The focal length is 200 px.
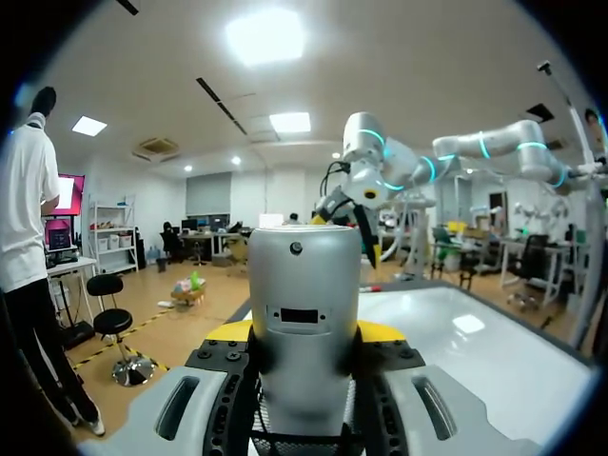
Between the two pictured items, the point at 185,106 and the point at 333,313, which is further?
the point at 185,106

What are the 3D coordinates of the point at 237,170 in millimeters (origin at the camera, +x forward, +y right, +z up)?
(5111, -1804, 1553)

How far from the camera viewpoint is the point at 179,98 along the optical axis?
1830mm

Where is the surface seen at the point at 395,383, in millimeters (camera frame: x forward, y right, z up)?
(44, 28, -48)

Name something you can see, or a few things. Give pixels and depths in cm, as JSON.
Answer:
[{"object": "probe", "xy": [302, 304], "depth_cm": 7.2}]

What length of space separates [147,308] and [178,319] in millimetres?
593

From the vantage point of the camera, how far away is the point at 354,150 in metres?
0.399

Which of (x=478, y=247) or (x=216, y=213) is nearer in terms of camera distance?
(x=478, y=247)

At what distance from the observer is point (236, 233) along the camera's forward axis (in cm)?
467.9

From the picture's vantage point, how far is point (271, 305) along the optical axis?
0.245 feet

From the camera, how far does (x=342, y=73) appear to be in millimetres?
1762

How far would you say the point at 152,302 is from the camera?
6.570ft

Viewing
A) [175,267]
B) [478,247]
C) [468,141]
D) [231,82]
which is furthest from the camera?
[175,267]

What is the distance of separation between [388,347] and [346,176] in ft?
1.158

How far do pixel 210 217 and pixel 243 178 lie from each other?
137.9 centimetres

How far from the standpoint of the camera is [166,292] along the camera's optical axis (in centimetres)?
241.1

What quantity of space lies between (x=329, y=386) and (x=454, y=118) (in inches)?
142.71

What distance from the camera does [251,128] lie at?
3125 millimetres
